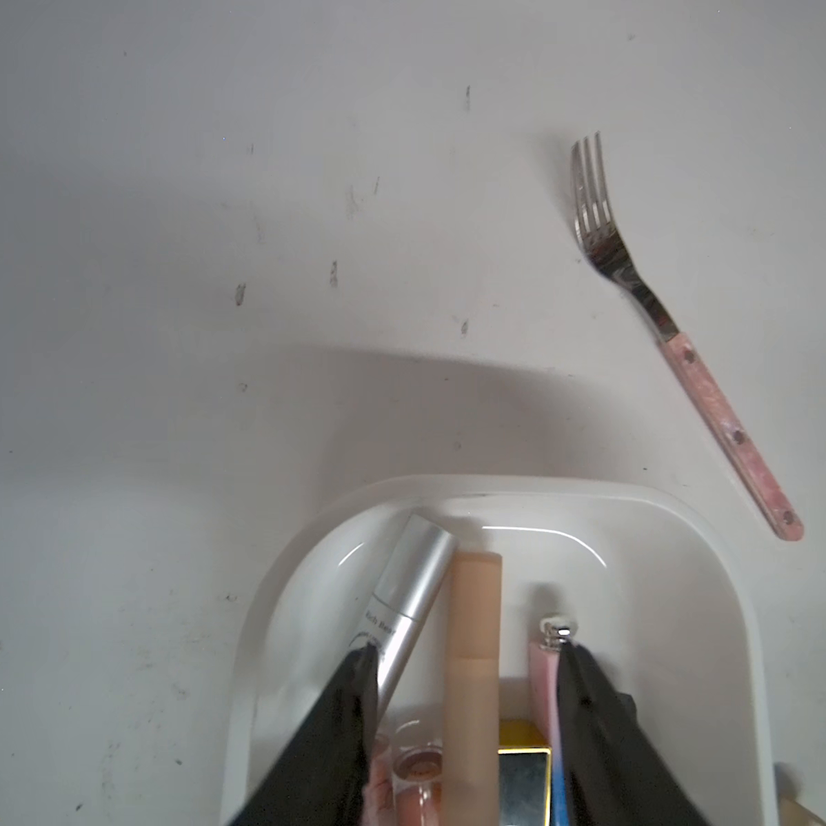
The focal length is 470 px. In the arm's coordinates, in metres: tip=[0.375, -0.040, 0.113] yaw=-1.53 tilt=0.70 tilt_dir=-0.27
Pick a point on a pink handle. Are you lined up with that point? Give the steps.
Pink handle: pixel (686, 363)
Where the gripper would land if it went straight down: (414, 593)
Offset right in the image ≈ 0.137 m
Offset up in the image ≈ 0.095 m
Image right, in the arm's axes = (cos(yaw), sin(yaw)) = (cos(-1.53), sin(-1.53)) = (0.041, -0.999)
Image up, in the arm's axes = (-sin(yaw), cos(yaw)) = (0.999, 0.041)
Move = offset right * image right + offset up * image up = 0.137 * (0.041, -0.999) + 0.095 * (0.999, 0.041) = (0.101, -0.133) m
Target = tip + move = (0.375, -0.040) + (0.101, -0.133) = (0.476, -0.173) m
Length of the move = sqrt(0.101^2 + (-0.133)^2) = 0.167 m
Lined up (within 0.02 m)? 0.167 >= 0.02, so no
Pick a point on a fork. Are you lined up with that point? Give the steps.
Fork: pixel (594, 216)
Where the gripper would land if it went straight down: (414, 593)
Offset right in the image ≈ 0.091 m
Offset up in the image ≈ 0.165 m
Image right, in the arm's axes = (cos(yaw), sin(yaw)) = (cos(-1.53), sin(-1.53)) = (0.041, -0.999)
Image up, in the arm's axes = (-sin(yaw), cos(yaw)) = (0.999, 0.041)
Move = offset right * image right + offset up * image up = 0.091 * (0.041, -0.999) + 0.165 * (0.999, 0.041) = (0.169, -0.084) m
Target = tip + move = (0.375, -0.040) + (0.169, -0.084) = (0.544, -0.124) m
Length of the move = sqrt(0.169^2 + (-0.084)^2) = 0.189 m
Lined up (within 0.02 m)? 0.189 >= 0.02, so no
